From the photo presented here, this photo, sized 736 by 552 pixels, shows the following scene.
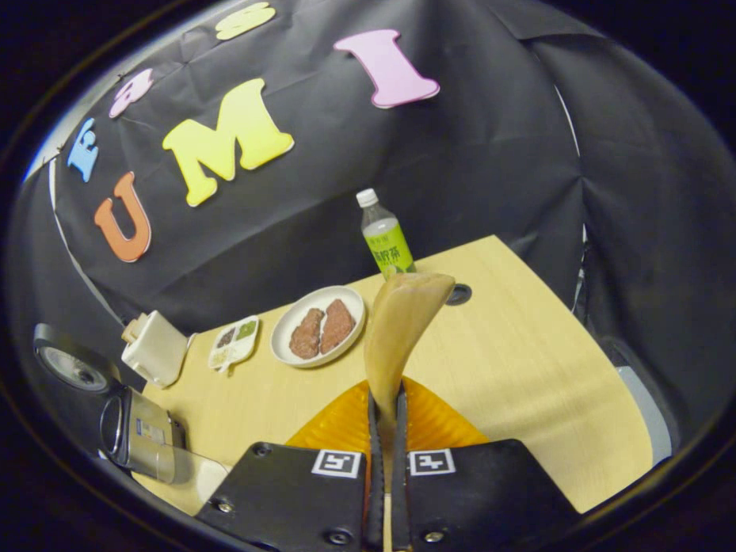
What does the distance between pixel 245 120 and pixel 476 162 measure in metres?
0.607

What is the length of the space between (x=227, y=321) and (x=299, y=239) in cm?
43.5

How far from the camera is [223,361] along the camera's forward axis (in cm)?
49.4

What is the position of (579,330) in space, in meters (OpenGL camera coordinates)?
(0.274, -0.079, -0.236)

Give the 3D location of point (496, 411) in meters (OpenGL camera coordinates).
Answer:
(0.139, -0.168, -0.214)

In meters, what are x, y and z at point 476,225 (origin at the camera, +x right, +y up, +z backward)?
(0.289, 0.156, -0.625)

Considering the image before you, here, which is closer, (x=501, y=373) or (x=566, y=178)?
(x=501, y=373)

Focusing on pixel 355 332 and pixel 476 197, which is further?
pixel 476 197

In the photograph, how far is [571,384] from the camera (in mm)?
189

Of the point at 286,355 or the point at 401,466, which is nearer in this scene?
the point at 401,466

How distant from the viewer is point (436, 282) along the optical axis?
96 mm

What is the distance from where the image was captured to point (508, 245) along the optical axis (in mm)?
652

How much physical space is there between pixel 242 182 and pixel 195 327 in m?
0.613

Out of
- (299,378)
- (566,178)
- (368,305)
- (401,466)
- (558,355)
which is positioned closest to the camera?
(401,466)

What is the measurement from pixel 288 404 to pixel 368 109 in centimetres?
70.1

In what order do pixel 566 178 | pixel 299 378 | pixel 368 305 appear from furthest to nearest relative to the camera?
pixel 566 178 → pixel 368 305 → pixel 299 378

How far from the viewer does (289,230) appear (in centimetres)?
62.8

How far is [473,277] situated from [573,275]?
62.9 centimetres

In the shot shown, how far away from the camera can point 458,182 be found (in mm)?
568

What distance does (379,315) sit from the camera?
0.100 metres

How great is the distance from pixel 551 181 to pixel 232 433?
1016 mm

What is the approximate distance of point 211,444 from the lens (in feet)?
0.987

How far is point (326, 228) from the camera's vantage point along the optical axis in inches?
24.78
